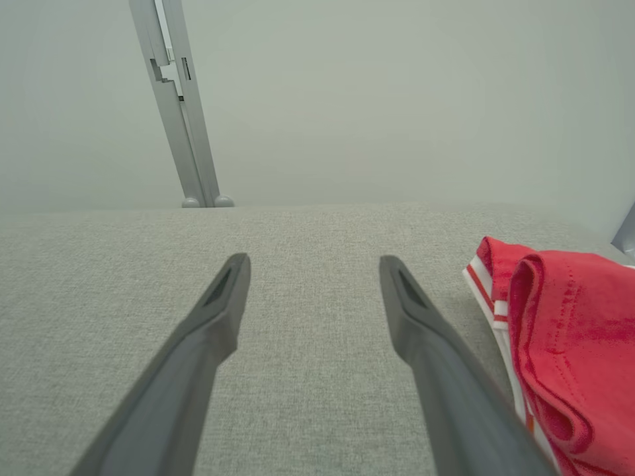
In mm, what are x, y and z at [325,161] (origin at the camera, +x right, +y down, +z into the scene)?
(16, -155, 662)

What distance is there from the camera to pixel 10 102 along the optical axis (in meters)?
0.567

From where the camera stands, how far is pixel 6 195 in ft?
2.187

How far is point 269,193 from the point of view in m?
0.697

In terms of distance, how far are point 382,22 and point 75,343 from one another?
601 mm

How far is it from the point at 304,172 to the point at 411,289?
23.83 inches

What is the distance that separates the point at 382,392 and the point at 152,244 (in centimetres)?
25.0

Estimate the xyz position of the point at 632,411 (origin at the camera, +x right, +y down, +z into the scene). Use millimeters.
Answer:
(141, 78, 146)

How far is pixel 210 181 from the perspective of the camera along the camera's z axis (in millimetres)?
678

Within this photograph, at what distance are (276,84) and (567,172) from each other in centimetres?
61.8

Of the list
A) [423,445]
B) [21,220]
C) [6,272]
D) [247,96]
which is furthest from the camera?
[247,96]

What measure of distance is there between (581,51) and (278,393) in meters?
0.740

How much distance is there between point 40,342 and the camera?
0.217 metres

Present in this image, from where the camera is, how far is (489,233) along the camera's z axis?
0.335m

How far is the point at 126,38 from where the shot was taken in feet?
1.725

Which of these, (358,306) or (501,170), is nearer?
(358,306)

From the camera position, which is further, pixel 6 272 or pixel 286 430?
pixel 6 272

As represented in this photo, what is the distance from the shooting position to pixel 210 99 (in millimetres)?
590

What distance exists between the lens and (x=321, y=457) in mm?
163

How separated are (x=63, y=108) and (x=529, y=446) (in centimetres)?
78.3

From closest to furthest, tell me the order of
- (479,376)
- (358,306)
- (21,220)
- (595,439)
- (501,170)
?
(479,376), (595,439), (358,306), (21,220), (501,170)

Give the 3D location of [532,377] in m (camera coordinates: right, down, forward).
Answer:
(0.102, 0.066, 0.157)

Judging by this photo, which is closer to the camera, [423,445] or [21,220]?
[423,445]
